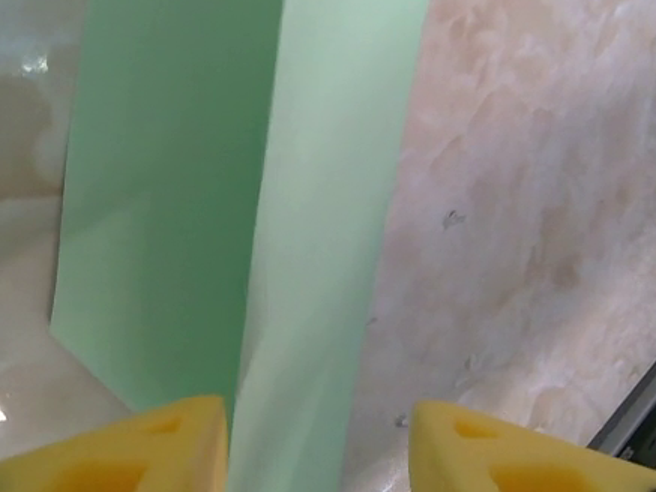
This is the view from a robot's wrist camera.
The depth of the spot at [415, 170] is 19.6 centimeters.
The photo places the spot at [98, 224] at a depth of 12.1 centimeters.
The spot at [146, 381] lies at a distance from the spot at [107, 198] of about 4.4 centimeters.
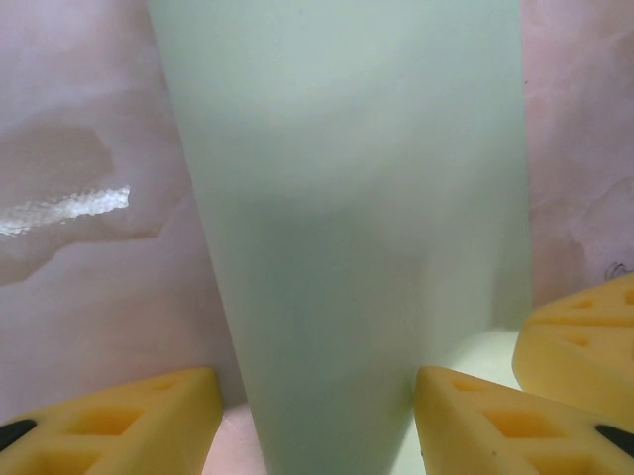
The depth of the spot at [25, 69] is 7.0 centimeters.
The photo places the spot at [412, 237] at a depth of 9.8 centimeters.
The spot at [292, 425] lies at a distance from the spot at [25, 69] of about 9.6 centimeters.
